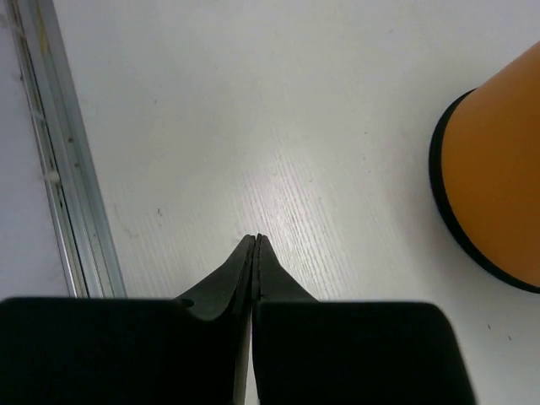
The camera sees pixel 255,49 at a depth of 34 cm.
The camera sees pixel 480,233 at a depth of 30 cm.
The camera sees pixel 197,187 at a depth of 30 cm.
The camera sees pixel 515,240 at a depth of 27 cm.
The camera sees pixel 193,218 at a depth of 29 cm.
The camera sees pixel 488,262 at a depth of 31 cm.
